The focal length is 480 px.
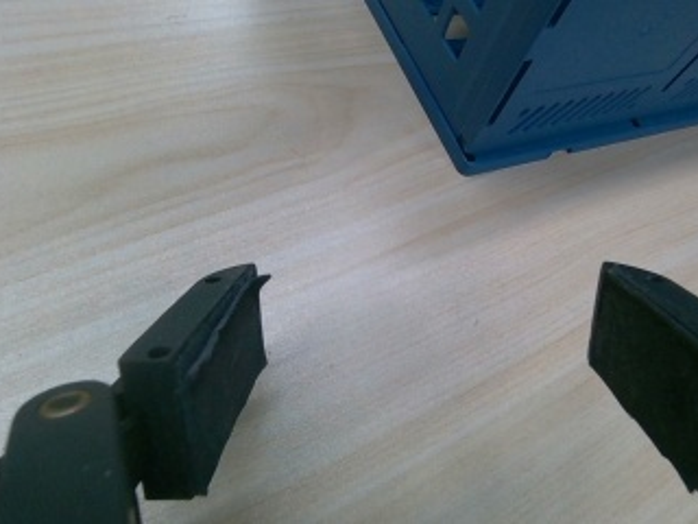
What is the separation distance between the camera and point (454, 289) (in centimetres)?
14.4

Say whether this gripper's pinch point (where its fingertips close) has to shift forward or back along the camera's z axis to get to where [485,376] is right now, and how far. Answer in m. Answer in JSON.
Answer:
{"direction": "forward", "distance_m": 0.021}

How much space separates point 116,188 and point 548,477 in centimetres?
14.4

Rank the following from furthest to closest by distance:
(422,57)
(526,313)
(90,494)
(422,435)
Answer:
1. (422,57)
2. (526,313)
3. (422,435)
4. (90,494)

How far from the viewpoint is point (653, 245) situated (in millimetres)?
168

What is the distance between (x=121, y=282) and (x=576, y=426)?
132mm

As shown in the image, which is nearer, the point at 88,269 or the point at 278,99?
the point at 88,269

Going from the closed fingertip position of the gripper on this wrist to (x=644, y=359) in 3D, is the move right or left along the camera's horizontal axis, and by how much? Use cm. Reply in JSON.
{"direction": "right", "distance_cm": 3.1}

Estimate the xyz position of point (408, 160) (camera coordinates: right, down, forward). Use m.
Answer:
(0.021, -0.035, 0.163)

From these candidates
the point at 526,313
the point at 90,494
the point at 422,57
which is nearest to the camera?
the point at 90,494

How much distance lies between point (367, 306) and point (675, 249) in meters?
0.122

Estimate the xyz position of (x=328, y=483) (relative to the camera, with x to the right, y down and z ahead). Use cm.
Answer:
(-0.5, 5.4, 11.5)

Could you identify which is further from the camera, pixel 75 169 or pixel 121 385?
pixel 75 169

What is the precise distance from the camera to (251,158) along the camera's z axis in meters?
0.151

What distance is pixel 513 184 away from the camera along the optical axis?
16.7 centimetres

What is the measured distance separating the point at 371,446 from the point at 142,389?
2.79 inches

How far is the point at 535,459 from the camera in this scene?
0.412 ft

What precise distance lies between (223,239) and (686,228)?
171mm

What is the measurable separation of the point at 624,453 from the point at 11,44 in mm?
223

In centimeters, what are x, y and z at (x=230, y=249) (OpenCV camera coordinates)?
(-3.3, -0.3, 13.7)

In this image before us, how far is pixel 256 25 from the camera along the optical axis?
0.178 meters

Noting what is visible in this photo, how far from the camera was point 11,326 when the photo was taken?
0.387 feet

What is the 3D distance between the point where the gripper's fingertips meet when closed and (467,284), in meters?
0.039

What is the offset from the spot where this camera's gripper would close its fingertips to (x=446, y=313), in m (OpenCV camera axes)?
(0.012, 0.008, 0.028)

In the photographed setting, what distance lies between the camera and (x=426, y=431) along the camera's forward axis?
0.124 meters

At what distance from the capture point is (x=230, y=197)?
0.144m

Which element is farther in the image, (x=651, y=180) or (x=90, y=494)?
(x=651, y=180)
